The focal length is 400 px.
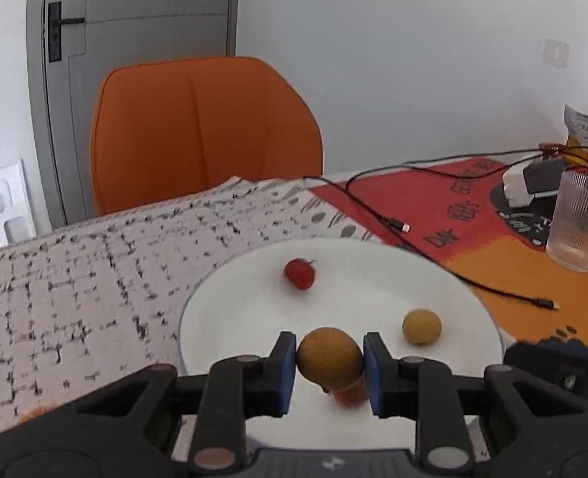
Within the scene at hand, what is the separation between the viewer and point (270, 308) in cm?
29.1

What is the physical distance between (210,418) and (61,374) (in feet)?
0.723

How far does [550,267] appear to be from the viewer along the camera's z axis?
38.4 centimetres

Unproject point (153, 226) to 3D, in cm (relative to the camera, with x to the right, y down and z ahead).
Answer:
(-15.4, -1.4, 41.8)

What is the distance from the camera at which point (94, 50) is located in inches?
49.89

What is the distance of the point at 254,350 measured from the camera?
260 millimetres

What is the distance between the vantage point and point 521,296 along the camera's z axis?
33.1 cm

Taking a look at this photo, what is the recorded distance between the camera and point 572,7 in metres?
0.511

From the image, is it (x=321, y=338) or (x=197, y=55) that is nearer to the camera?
(x=321, y=338)

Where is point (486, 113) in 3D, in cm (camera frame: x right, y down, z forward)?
(40.6, -27.4, 75.4)

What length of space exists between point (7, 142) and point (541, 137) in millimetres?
1699

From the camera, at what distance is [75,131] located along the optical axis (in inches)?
53.51

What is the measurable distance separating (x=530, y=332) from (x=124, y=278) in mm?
358

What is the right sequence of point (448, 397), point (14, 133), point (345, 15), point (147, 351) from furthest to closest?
point (14, 133) → point (345, 15) → point (147, 351) → point (448, 397)

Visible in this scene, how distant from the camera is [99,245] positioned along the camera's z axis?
1.241ft

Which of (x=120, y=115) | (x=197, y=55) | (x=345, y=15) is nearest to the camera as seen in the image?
(x=120, y=115)

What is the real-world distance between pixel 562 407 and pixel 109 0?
1670 millimetres

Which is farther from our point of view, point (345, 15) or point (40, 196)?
point (40, 196)

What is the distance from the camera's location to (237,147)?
2.581 feet

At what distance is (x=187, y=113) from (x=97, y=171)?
229 millimetres

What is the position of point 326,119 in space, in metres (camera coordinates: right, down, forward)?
(0.097, -0.376, 1.217)

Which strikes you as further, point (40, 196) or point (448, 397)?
point (40, 196)

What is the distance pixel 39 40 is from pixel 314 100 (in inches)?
41.95
